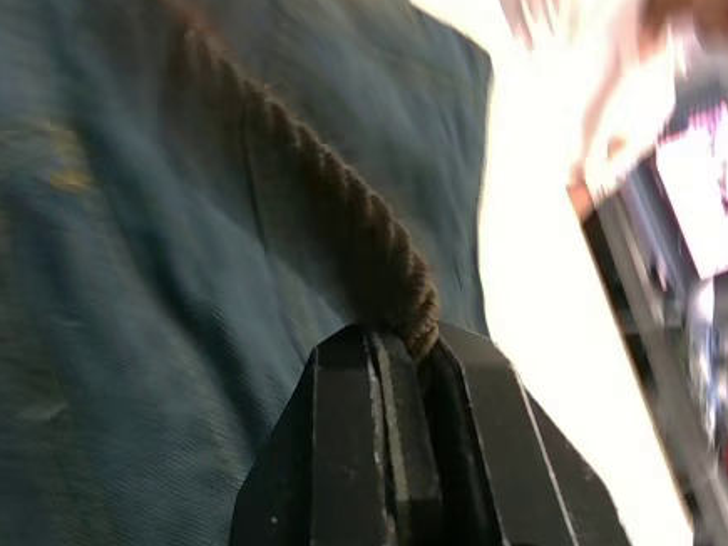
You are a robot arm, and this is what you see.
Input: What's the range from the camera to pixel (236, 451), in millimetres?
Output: 164 mm
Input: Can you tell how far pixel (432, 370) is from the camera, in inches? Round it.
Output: 3 in
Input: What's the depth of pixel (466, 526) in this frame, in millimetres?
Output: 60 mm
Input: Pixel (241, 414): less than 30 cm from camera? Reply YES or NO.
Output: YES
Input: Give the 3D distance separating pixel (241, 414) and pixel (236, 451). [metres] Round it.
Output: 0.01 m
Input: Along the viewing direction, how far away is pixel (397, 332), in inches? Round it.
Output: 3 in
